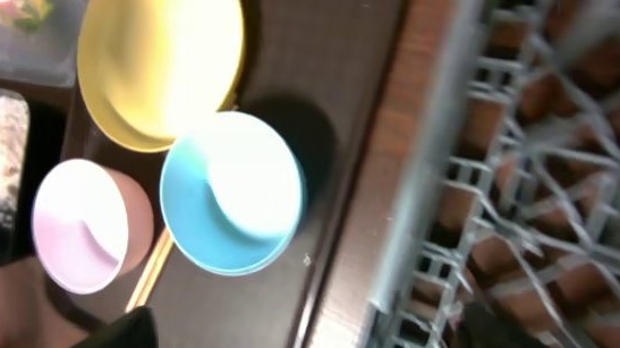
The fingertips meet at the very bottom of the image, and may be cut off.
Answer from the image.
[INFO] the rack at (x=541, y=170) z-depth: 8.8 in
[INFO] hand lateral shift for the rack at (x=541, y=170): right by 5.8 in
